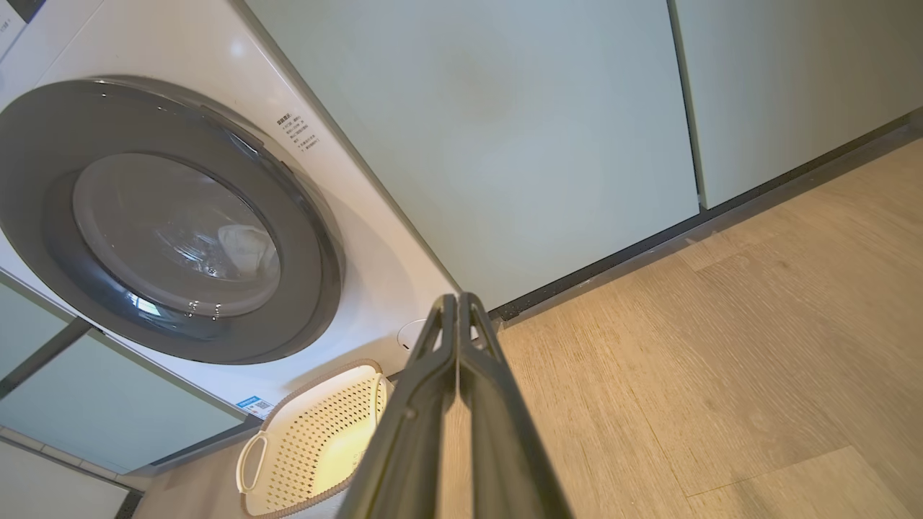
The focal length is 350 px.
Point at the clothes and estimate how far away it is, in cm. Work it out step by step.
Pixel: (246, 244)
Endpoints: (233, 224), (263, 268)
Span in pixels = √((263 − 233)² + (268 − 224)²) = 53 px
Real span ≈ 8.1 cm
Distance from the camera = focal length × real span ÷ span in pixels = 350 × 8.1 ÷ 53 = 53.5 cm
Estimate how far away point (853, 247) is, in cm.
50.8
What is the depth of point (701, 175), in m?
0.545
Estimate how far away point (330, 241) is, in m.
0.501
